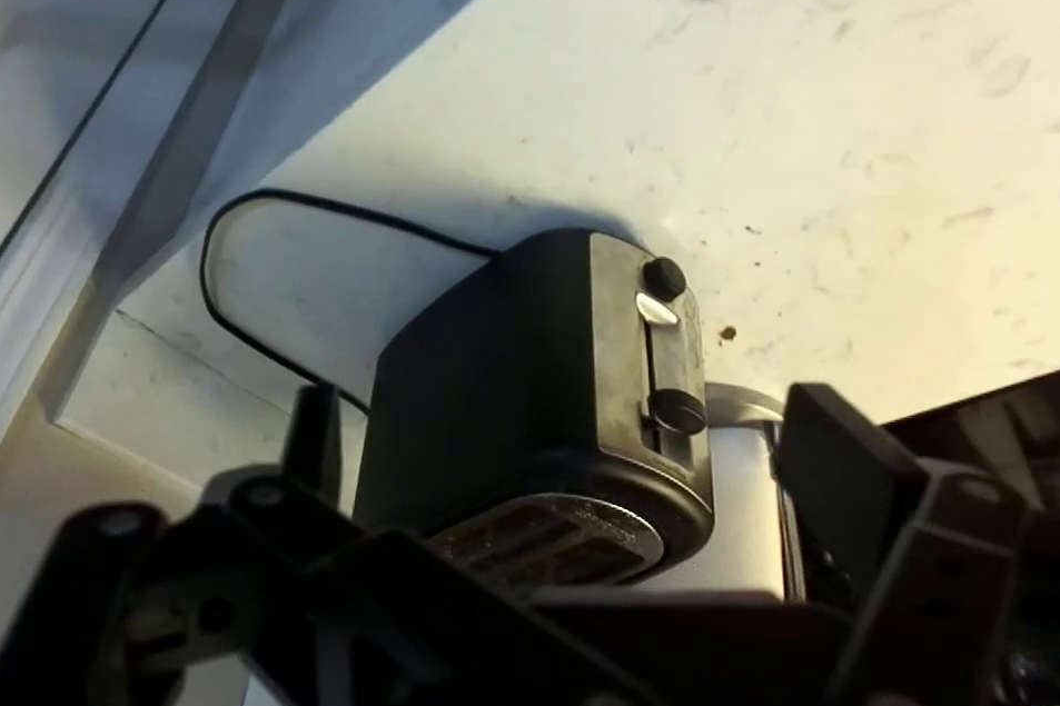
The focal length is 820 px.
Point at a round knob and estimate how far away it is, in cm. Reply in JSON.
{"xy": [677, 410], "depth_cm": 43.9}
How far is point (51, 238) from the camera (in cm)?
66.7
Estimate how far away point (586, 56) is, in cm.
44.6
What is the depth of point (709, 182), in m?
0.499
